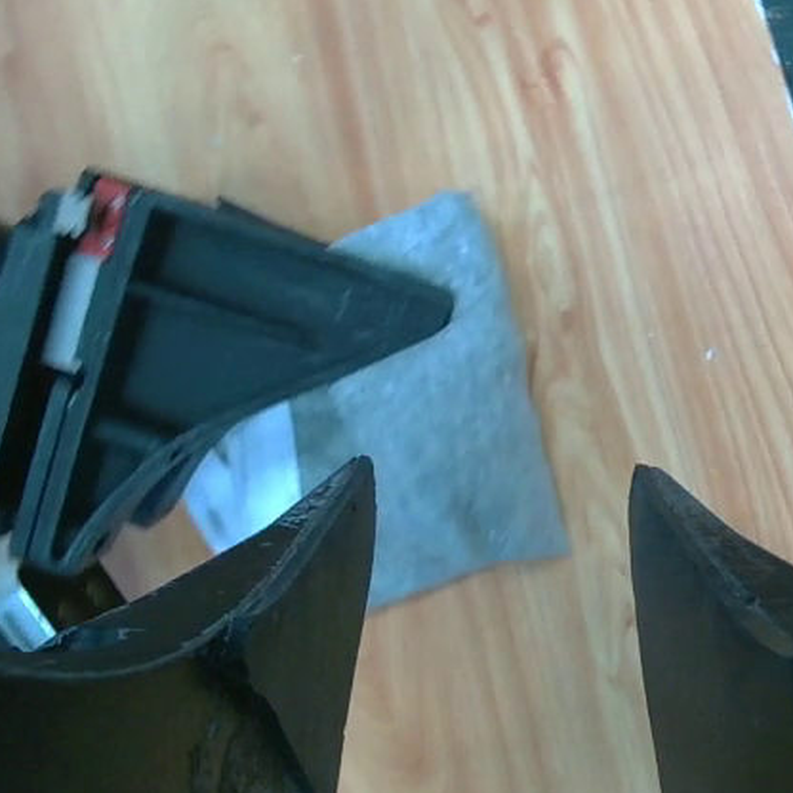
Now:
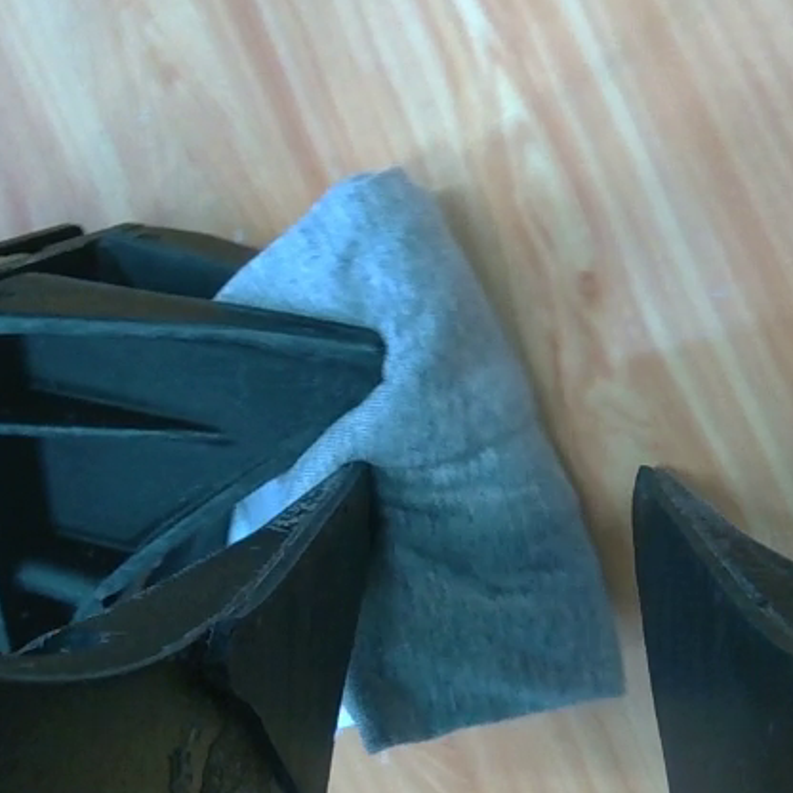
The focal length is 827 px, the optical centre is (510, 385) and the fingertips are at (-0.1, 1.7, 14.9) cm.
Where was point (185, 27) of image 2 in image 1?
[282, 92]
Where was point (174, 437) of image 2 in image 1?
[273, 333]
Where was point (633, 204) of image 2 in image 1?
[606, 276]
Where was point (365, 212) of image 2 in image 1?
[463, 209]
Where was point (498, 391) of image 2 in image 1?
[511, 361]
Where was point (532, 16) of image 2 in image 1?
[564, 154]
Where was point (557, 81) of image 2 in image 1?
[572, 195]
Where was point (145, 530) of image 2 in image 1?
[215, 407]
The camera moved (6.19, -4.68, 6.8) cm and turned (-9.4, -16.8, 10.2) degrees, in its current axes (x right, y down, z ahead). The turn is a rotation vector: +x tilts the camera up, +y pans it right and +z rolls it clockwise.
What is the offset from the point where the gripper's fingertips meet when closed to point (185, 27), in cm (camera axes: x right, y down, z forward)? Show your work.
In image 1: (282, 92)
Lens distortion: small
Without the rotation = (282, 92) rotated by (9.4, 16.8, -10.2) degrees = (461, -28)
Parallax in x = 461 - 185 = 276 px
Pixels from centre = 461 - 510 = -49 px
Depth = (focal length * move right - pixels from centre * move ahead) / parallax = (827 * 6.19 - (-49) * 6.8) / 276 = (5119.13 - (-333.2)) / 276 = 5452.33 / 276 = 19.8 cm
Right of the camera = (x - centre x) * depth / focal length = (185 - 510) * 19.8 / 827 = -7.8 cm
Down from the camera = (y - centre y) * depth / focal length = (27 - 385) * 19.8 / 827 = -8.6 cm
From the fingertips = (right, down, depth) - fingertips = (-7.8, -8.6, 19.8) - (-0.1, 1.7, 14.9) = (-7.7, -10.3, 4.9) cm
Is that point where the fingertips would close? no
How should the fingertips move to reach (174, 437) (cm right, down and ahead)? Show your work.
In image 1: (273, 333)
Lens distortion: small
Without the rotation = (273, 333) rotated by (9.4, 16.8, -10.2) degrees = (501, 220)
Parallax in x = 501 - 174 = 327 px
Pixels from centre = 501 - 510 = -9 px
Depth = (focal length * move right - pixels from centre * move ahead) / parallax = (827 * 6.19 - (-9) * 6.8) / 327 = (5119.13 - (-61.2)) / 327 = 5180.33 / 327 = 15.8 cm
Right of the camera = (x - centre x) * depth / focal length = (174 - 510) * 15.8 / 827 = -6.4 cm
Down from the camera = (y - centre y) * depth / focal length = (437 - 385) * 15.8 / 827 = 1.0 cm
From the fingertips = (right, down, depth) - fingertips = (-6.4, 1.0, 15.8) - (-0.1, 1.7, 14.9) = (-6.3, -0.7, 0.9) cm
Is that point where the fingertips would close? no
